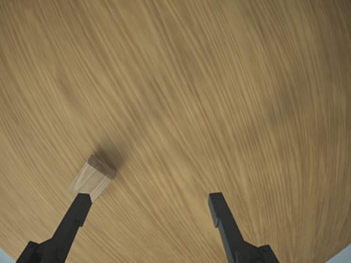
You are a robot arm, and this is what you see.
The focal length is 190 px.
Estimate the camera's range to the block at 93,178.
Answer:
Approx. 15cm
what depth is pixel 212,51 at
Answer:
Approx. 13cm
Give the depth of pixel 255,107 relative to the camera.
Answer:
Approx. 15cm
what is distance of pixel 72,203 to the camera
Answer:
Approx. 12cm
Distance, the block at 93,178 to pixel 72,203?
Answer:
Approx. 3cm
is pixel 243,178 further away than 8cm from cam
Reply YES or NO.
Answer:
YES
